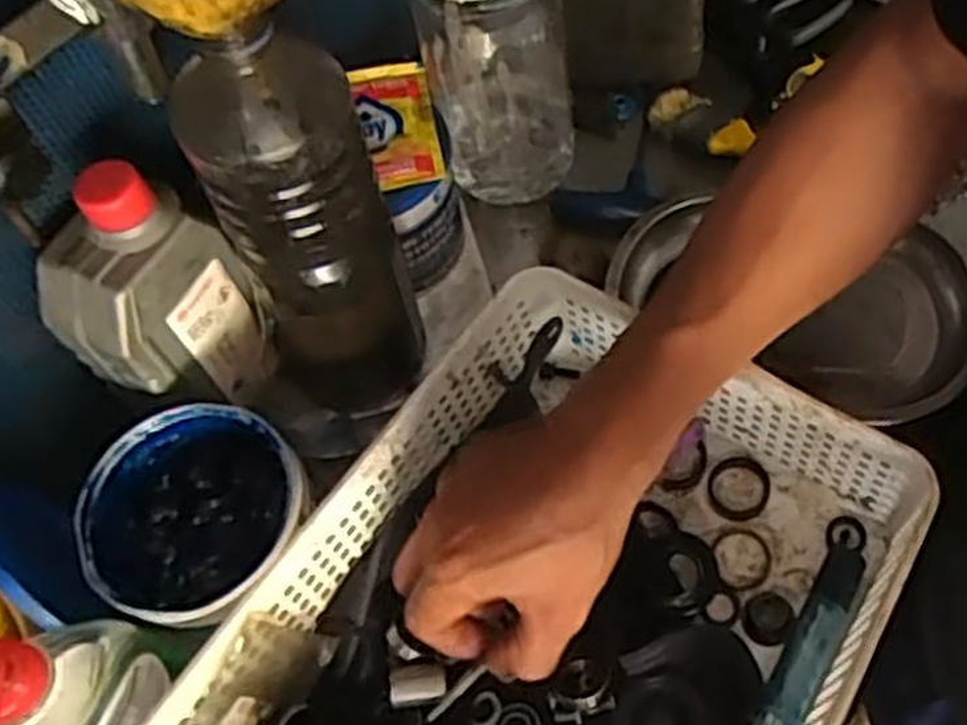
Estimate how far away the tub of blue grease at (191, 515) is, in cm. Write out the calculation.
Endpoints: (263, 417), (104, 603)
True size ≈ 12.2 cm
Size in pixels = √((263 − 104)² + (603 − 417)²) = 245 px
Focal length ≈ 960 px
Distance = focal length × true size ÷ size in pixels = 960 × 12.2 ÷ 245 = 47.8 cm
